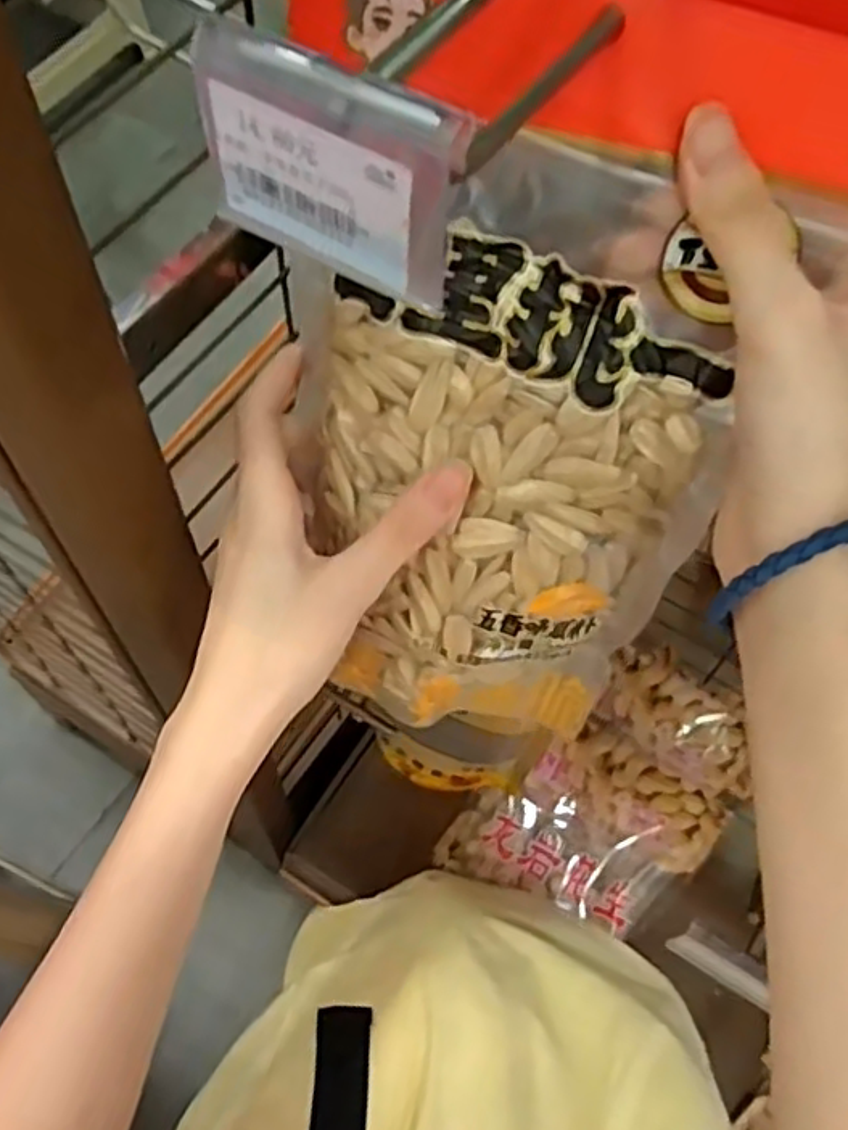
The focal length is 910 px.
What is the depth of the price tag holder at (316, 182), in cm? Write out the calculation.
Edges: (195, 88), (457, 193)
Actual size ~ 4.8 cm
Size in the image = sqrt((457 - 195)**2 + (193 - 88)**2) = 282 px
Distance = focal length * actual size / size in the image = 910 * 4.8 / 282 = 15.5 cm
